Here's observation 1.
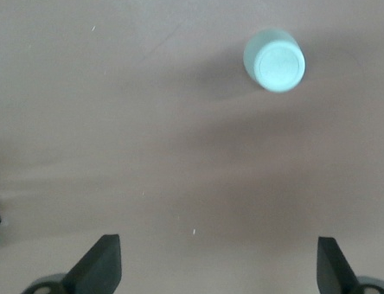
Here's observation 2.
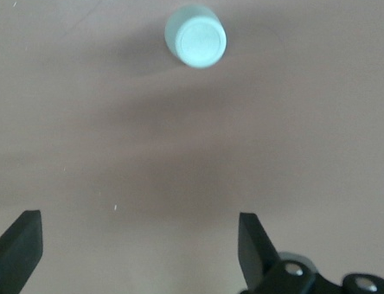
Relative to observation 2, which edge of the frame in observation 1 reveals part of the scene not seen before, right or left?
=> Left.
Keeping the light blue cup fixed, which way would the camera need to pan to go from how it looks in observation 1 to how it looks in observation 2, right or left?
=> Right.
